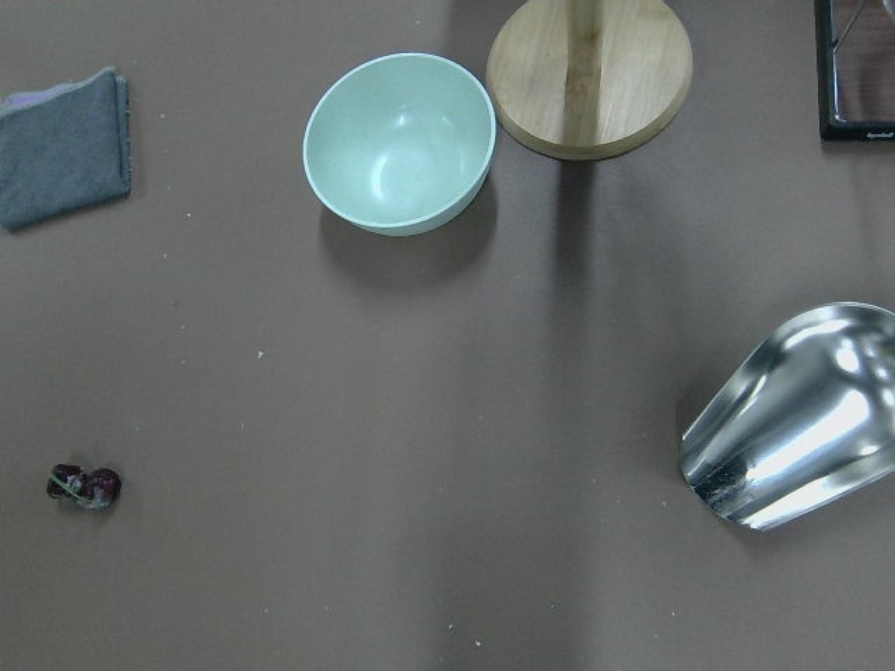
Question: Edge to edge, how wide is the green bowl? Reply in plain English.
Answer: Best guess: 13.3 centimeters.

